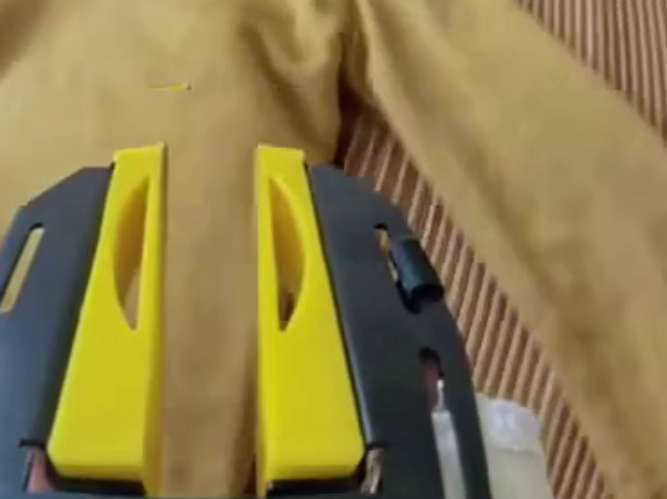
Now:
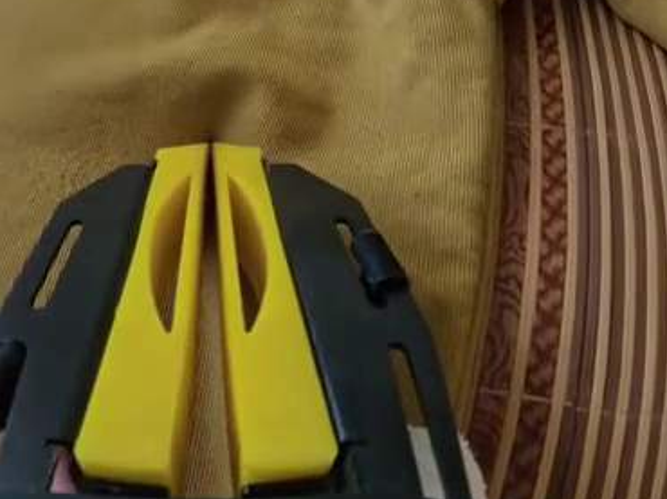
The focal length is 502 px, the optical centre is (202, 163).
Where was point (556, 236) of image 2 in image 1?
hidden
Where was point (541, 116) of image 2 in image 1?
hidden
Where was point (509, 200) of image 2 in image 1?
hidden
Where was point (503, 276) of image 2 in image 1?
hidden
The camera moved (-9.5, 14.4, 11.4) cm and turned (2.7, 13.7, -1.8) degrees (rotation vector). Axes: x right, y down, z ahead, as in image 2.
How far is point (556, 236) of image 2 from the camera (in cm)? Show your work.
Same point in image 1: hidden, so can't triangulate
Estimated depth ≈ 12.9 cm
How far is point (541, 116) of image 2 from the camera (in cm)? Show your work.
Same point in image 1: hidden, so can't triangulate
Estimated depth ≈ 14.9 cm
